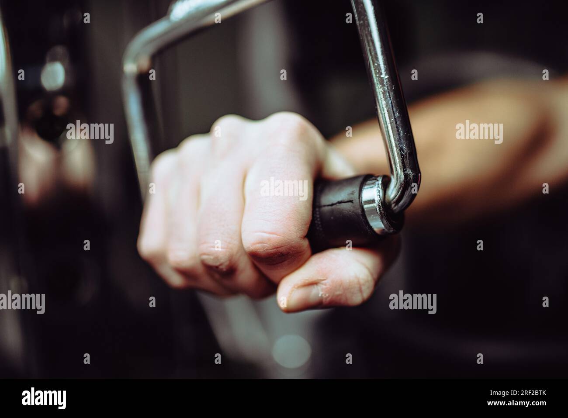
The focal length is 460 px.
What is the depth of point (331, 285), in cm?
19.9
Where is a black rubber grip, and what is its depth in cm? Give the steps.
Location: (340, 215)
Edge pixels: (338, 246), (340, 180)
Apparent size = √((340 − 338)² + (246 − 180)²) = 66 px
True size ≈ 2.7 cm
Depth = focal length × true size / apparent size = 460 × 2.7 / 66 = 18.8 cm
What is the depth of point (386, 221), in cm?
17.7
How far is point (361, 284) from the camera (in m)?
0.201
